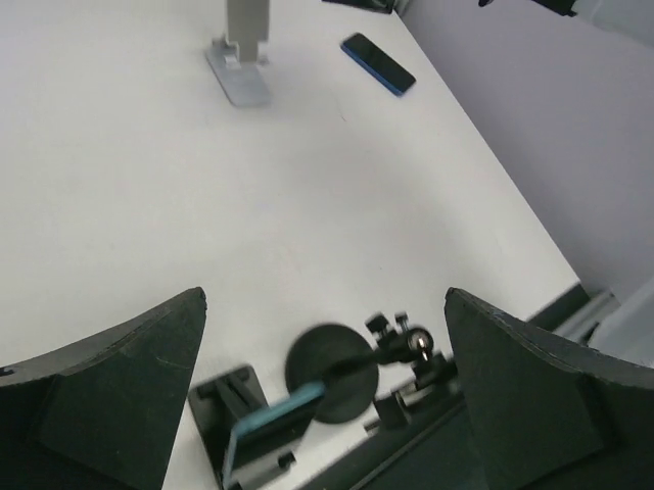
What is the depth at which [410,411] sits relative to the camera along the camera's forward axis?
0.903ft

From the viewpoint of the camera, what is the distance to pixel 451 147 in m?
0.722

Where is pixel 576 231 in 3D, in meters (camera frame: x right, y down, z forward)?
(0.460, -0.038, 0.740)

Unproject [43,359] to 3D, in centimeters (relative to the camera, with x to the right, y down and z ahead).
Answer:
(-6.1, 2.3, 8.4)

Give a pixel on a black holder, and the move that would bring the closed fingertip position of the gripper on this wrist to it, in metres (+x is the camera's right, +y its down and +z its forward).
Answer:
[227,396], offset (-0.092, 0.116, 0.217)

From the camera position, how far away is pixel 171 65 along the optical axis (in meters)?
0.552

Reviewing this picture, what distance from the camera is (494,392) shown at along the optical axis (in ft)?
0.348

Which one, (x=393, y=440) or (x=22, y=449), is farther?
(x=393, y=440)

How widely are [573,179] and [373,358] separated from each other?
58.2 cm

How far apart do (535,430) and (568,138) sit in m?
0.765

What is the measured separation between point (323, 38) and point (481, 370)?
726 millimetres

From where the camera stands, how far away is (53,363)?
80mm

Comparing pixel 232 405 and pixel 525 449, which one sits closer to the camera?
pixel 525 449

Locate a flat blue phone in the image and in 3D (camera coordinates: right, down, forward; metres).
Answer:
[378,63], at (0.089, -0.342, 0.727)

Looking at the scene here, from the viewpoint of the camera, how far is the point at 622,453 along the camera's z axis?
61 mm

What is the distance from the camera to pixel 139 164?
1.552ft

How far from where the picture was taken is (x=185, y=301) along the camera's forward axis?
0.427 ft

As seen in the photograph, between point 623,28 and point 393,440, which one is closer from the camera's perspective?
point 623,28

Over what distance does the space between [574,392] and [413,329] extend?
25.4 centimetres
